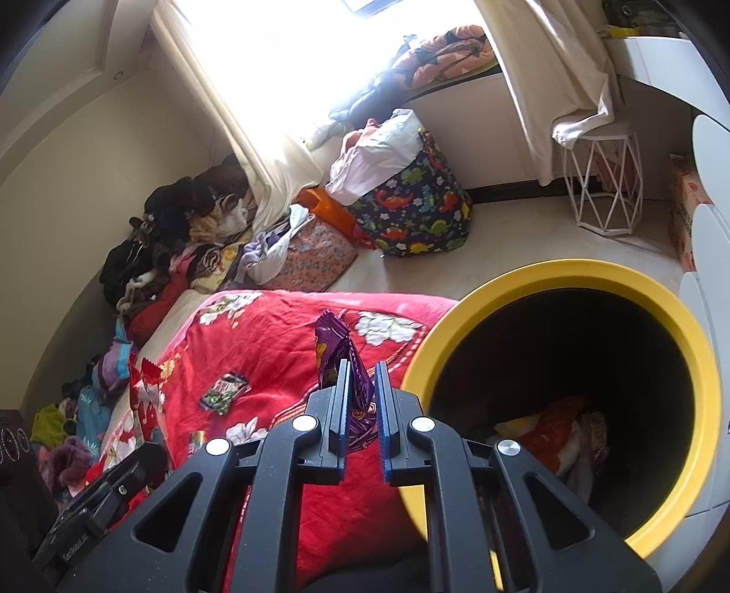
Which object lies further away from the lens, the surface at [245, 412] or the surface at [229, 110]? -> surface at [229, 110]
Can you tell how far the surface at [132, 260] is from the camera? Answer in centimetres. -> 134.9
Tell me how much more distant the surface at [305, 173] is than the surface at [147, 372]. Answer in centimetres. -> 147.5
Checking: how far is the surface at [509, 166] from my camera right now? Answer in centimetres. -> 108.2
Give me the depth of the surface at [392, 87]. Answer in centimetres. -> 103.6
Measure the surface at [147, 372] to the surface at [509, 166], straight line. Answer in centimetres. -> 143.0
